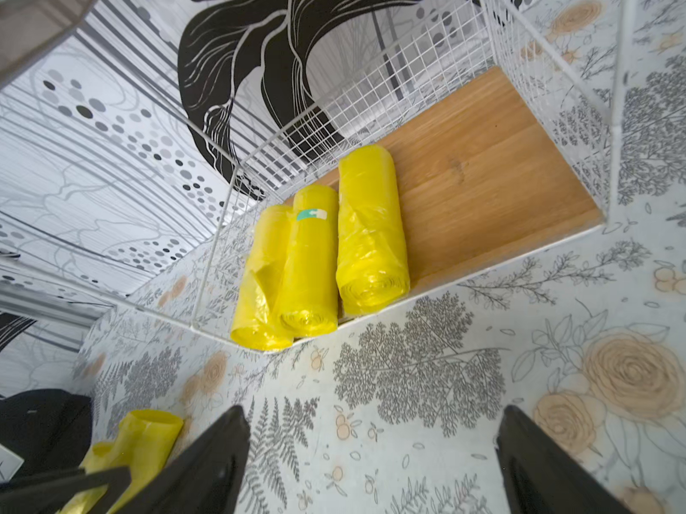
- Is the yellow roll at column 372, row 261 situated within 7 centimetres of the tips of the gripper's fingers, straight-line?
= No
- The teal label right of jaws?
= No
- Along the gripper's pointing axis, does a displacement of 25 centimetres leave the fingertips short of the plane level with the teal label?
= No
